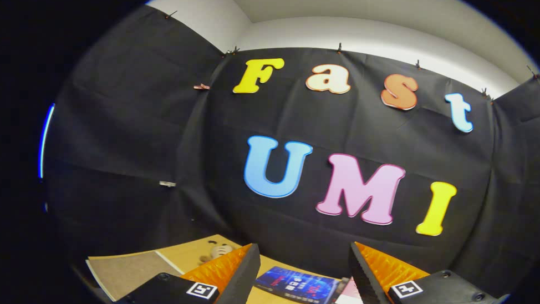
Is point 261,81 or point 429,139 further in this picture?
point 261,81

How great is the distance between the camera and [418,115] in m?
0.685

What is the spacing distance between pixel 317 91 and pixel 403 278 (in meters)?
1.011

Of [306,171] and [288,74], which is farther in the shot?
[288,74]

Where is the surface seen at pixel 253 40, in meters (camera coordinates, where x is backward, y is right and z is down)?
(-1.366, -0.217, -1.165)

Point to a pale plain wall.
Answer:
(347, 34)

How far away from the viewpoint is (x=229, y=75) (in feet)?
4.188

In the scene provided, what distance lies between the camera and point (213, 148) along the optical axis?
115.2 cm

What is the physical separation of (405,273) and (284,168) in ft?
2.750

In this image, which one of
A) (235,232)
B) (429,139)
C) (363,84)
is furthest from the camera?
(235,232)

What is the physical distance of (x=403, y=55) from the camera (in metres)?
0.810

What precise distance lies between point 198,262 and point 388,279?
0.777 m

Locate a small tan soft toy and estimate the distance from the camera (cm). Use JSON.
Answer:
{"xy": [219, 251], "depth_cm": 63.5}

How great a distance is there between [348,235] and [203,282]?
0.807 metres

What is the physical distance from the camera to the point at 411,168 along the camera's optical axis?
0.648 m

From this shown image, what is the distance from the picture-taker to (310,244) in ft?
2.448

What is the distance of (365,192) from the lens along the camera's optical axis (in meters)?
0.711

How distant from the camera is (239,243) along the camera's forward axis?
95.4cm

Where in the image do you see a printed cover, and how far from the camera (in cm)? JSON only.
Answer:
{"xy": [298, 285], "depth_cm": 45.6}

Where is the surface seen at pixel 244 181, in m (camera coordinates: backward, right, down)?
(-0.986, -0.145, 0.179)
